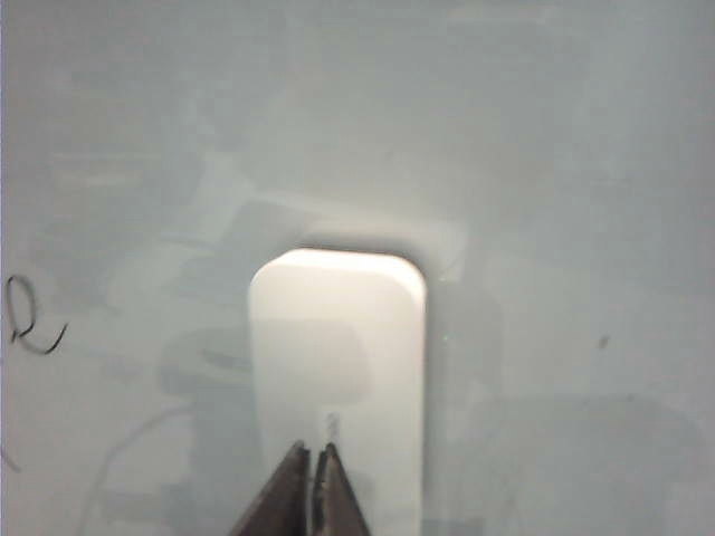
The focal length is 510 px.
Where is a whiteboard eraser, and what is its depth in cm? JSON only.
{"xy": [341, 369], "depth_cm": 18.0}
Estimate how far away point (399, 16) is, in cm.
15.4
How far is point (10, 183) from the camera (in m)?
0.21
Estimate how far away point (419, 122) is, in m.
0.17
